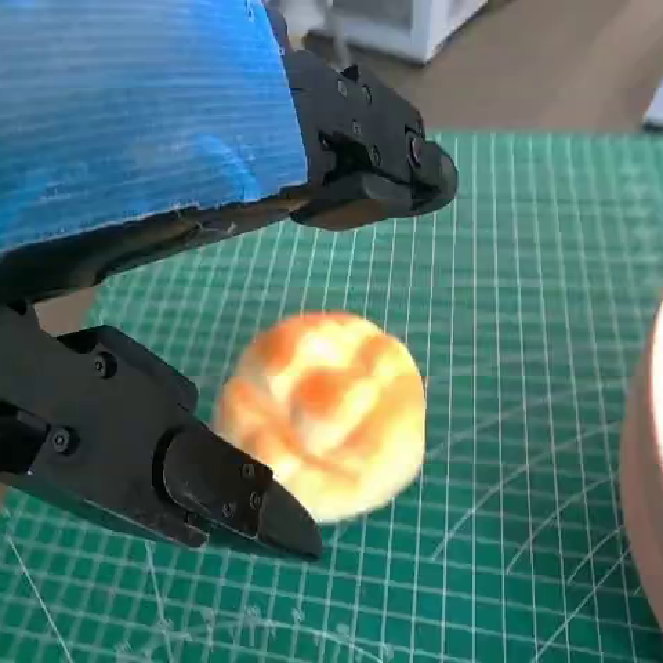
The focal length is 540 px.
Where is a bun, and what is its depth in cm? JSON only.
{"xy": [322, 409], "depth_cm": 17.7}
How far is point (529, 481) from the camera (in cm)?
20.1
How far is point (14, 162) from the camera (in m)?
0.054
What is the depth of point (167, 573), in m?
0.199
